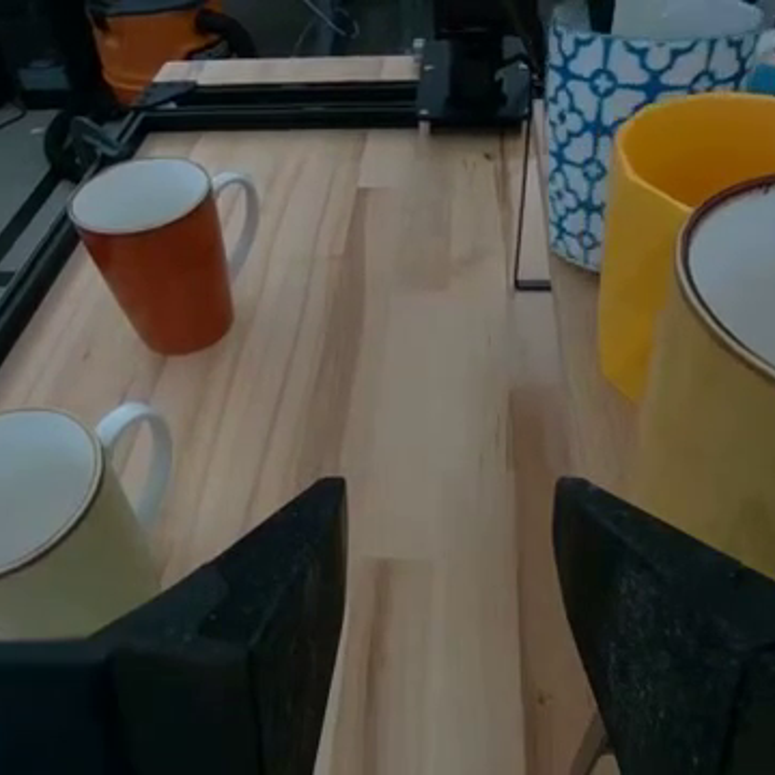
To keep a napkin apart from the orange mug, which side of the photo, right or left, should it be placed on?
right
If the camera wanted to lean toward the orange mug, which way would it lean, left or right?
left
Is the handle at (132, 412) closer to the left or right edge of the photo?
left
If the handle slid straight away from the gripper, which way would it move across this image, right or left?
left
